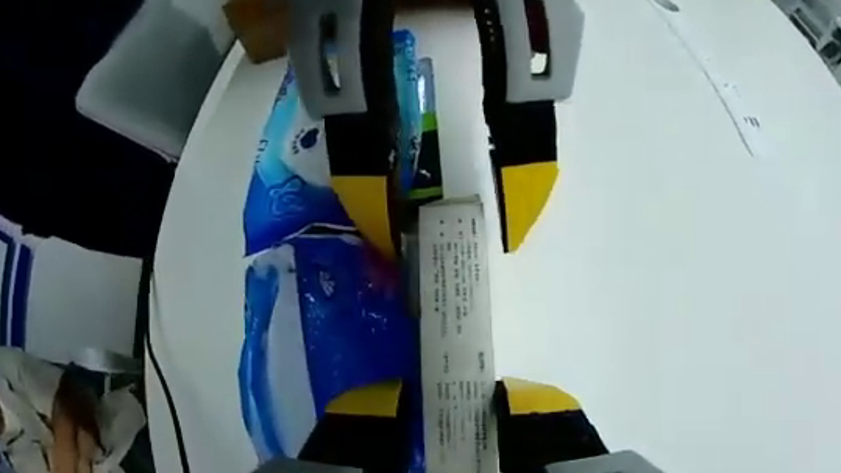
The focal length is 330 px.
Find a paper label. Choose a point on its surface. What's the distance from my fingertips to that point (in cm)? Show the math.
Where the fingertips would meet: pixel (478, 372), depth ≈ 12.8 cm
Paper label: pixel (454, 286), depth ≈ 11.9 cm
Ahead = object depth - fingertip depth = 11.9 - 12.8 = -0.9 cm
Right of the fingertips ≈ -1.0 cm
Down from the fingertips ≈ -3.8 cm
Distance = √(ahead² + right² + down²) = √((-0.9)² + (-1.0)² + (-3.8)²) = 4.0 cm
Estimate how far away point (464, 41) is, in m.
0.266
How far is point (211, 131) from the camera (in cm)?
26.2
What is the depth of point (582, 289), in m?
0.180
